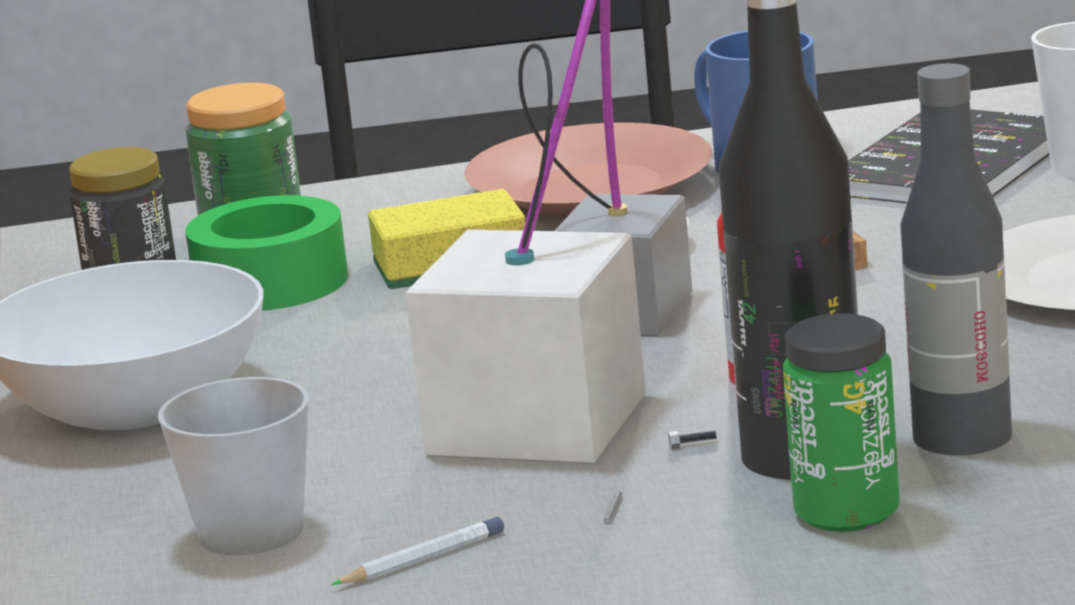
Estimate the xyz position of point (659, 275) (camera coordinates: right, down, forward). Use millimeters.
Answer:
(82, -18, 2089)

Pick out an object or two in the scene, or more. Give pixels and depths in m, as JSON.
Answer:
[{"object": "jar", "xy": [240, 144], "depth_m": 2.311}, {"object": "cup", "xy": [241, 461], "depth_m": 1.797}]

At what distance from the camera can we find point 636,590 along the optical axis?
173.5cm

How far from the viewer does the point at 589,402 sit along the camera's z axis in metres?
1.89

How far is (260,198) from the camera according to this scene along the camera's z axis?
2300 millimetres

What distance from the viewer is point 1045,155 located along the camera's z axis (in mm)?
2367

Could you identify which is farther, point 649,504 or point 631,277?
point 631,277

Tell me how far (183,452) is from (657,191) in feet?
2.03

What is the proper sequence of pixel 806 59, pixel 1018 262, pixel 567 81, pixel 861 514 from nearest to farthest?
1. pixel 861 514
2. pixel 567 81
3. pixel 1018 262
4. pixel 806 59

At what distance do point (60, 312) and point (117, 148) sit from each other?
0.583 feet

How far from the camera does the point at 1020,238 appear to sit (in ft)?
7.12

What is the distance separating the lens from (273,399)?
1.86 m

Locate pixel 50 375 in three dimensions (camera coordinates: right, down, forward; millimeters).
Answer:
(-308, 46, 1968)

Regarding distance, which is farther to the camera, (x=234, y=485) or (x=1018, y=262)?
(x=1018, y=262)

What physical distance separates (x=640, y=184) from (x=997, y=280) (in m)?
0.59

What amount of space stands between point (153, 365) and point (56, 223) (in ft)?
1.67

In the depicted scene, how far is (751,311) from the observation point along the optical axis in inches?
71.93

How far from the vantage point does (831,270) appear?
181.4cm
